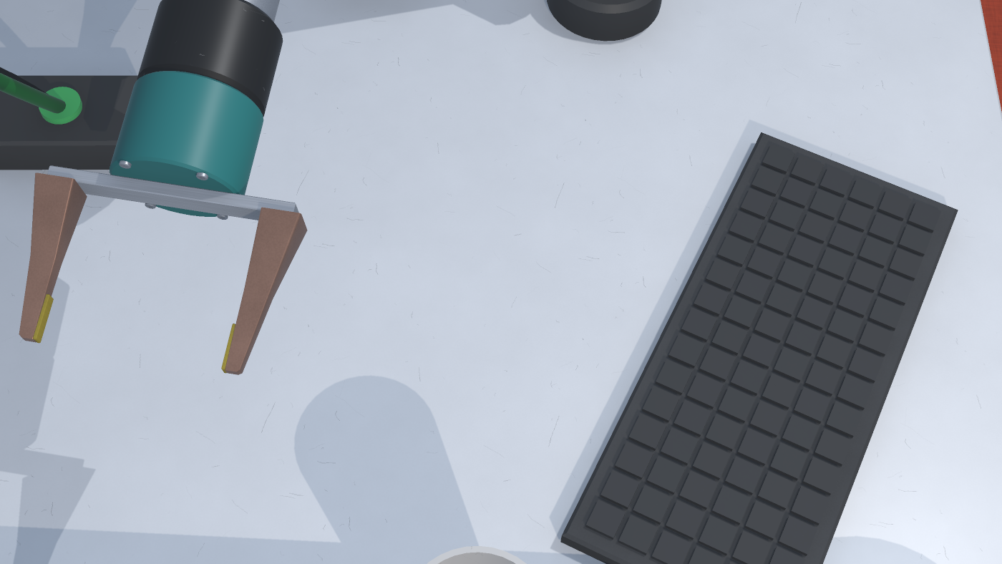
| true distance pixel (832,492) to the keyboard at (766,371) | 77 millimetres |
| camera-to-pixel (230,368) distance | 554 millimetres |
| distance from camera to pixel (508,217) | 818 millimetres |
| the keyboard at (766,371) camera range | 749 millimetres |
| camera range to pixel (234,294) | 786 millimetres |
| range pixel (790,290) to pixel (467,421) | 205 millimetres |
